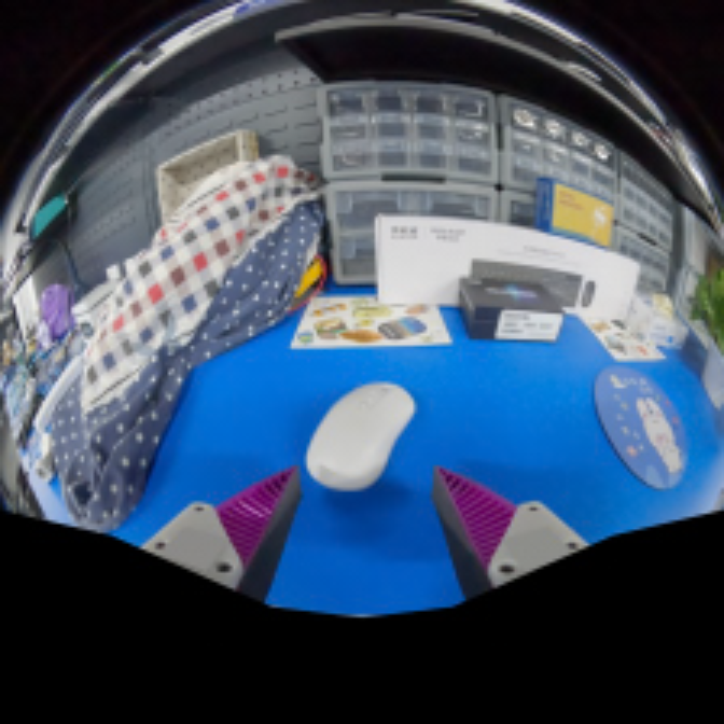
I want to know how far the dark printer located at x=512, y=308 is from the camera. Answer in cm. 32.2 centimetres
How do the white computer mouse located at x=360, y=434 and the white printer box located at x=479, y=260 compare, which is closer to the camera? the white computer mouse
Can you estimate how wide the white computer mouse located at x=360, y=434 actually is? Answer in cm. 6.2 centimetres
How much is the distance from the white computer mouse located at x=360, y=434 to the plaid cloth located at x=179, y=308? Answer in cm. 27.1 centimetres
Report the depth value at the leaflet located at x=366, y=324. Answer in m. 0.398 metres
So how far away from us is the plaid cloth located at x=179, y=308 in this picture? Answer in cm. 29.6 centimetres
